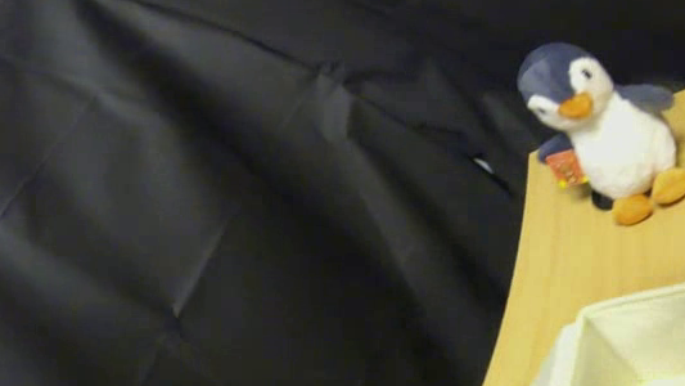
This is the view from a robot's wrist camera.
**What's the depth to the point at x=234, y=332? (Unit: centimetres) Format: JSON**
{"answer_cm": 66.1}

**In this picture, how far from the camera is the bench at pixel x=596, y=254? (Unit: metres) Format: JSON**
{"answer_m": 0.433}

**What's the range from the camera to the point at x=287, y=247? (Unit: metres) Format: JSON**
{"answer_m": 0.765}

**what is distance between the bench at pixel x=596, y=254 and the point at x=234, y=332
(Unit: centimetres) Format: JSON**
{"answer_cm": 57.5}

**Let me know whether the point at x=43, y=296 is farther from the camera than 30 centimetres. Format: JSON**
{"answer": true}

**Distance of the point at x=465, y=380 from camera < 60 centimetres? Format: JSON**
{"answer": false}

